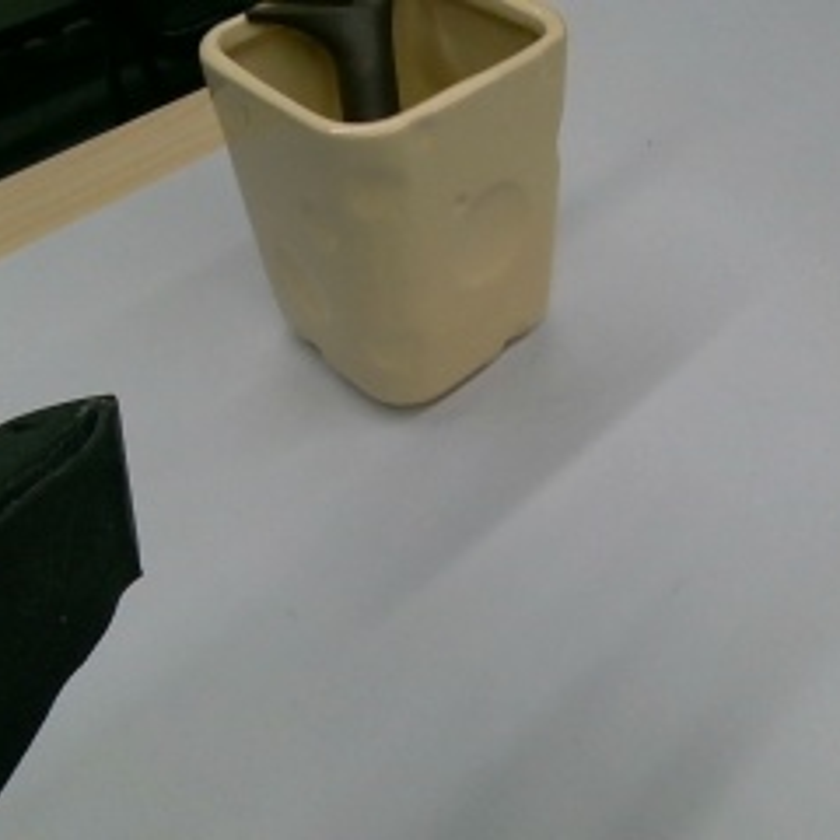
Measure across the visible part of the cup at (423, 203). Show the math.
True span ≈ 9.5 cm
Edge pixels: (246, 203), (554, 203)
Span in pixels = 554 - 246 = 308 px
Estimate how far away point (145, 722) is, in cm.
20.2
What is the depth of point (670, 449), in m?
0.248
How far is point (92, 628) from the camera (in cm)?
8.3
